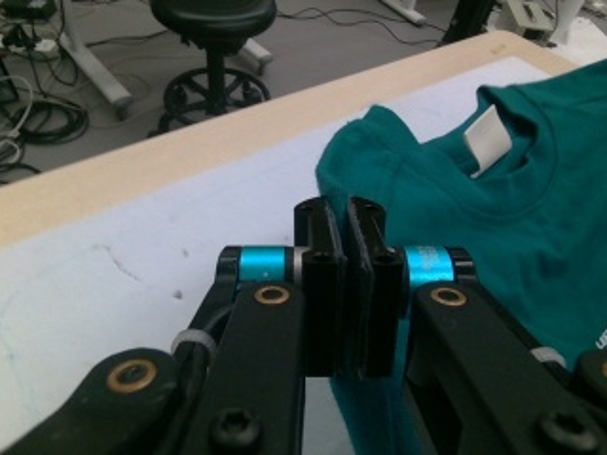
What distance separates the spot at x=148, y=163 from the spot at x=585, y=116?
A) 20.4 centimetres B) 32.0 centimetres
B) 32.0 centimetres
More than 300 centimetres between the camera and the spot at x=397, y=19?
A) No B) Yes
A) No
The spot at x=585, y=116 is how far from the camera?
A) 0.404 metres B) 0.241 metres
B) 0.241 metres
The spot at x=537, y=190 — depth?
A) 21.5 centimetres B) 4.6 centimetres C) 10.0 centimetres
A) 21.5 centimetres
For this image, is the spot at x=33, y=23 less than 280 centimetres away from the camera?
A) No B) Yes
B) Yes
